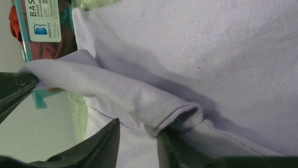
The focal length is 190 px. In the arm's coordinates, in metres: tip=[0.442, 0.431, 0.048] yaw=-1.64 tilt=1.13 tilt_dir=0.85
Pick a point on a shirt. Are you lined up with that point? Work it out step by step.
Shirt: at (219, 42)
Going straight down, the gripper lands at: (155, 120)
Offset right in the image ≈ 0.055 m
Offset up in the image ≈ 0.061 m
Image right, in the arm's axes = (cos(yaw), sin(yaw)) = (cos(-1.64), sin(-1.64)) = (-0.069, -0.998)
Image up, in the arm's axes = (-sin(yaw), cos(yaw)) = (0.998, -0.069)
Move = offset right × image right + offset up × image up = 0.055 × (-0.069, -0.998) + 0.061 × (0.998, -0.069) = (0.057, -0.059) m
New position = tip + move = (0.442, 0.431) + (0.057, -0.059) = (0.499, 0.372) m
Length of the move = √(0.057² + (-0.059)²) = 0.082 m
Lined up (within 0.02 m)? 0.082 ≥ 0.02, so no
